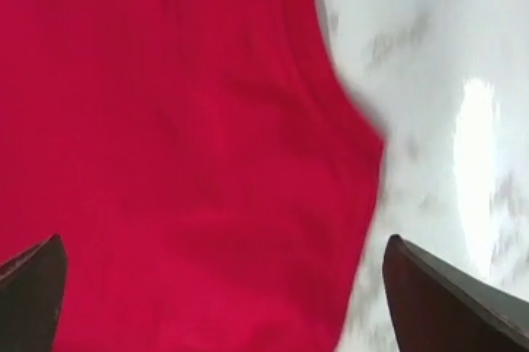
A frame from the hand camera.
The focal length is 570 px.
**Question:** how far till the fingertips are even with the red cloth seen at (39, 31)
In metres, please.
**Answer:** 0.201 metres

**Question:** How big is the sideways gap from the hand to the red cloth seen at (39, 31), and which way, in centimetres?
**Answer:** left by 10.9 centimetres

